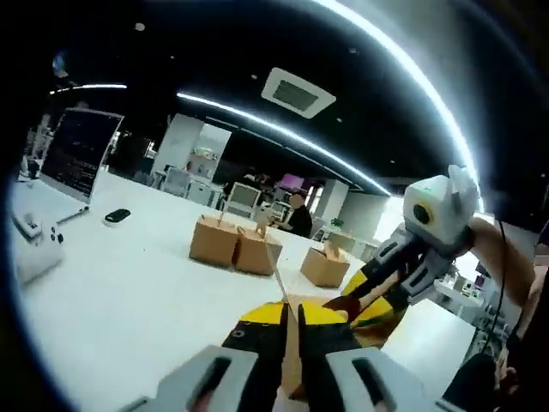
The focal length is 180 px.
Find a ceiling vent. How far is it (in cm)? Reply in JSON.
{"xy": [285, 89], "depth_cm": 203.9}
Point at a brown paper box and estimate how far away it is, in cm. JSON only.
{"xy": [324, 270], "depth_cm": 47.1}
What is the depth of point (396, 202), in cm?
489.8
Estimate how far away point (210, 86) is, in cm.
237.0
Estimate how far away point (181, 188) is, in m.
2.781
